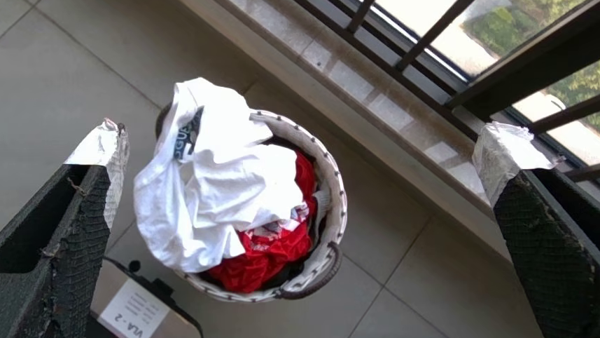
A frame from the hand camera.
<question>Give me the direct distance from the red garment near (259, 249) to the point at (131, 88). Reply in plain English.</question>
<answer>In the real scene, the red garment near (259, 249) and the point at (131, 88) are separated by 0.520 m, point to point.</answer>
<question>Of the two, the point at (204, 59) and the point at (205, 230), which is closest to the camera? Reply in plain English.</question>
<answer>Between the point at (204, 59) and the point at (205, 230), the one closer to the camera is the point at (205, 230).</answer>
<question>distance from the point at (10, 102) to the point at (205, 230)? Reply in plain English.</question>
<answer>The real-world distance between the point at (10, 102) and the point at (205, 230) is approximately 0.596 m.</answer>
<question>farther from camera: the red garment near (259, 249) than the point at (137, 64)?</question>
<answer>No</answer>
